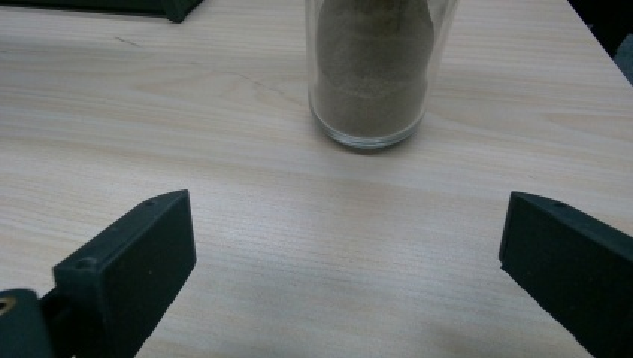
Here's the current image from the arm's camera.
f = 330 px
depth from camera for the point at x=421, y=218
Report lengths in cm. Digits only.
18.1
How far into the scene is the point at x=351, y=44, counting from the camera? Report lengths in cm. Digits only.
15.7
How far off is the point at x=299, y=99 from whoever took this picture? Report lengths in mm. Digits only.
251
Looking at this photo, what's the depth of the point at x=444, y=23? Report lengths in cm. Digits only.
15.8
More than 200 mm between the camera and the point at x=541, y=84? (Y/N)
Y
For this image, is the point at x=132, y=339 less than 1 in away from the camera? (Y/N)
N
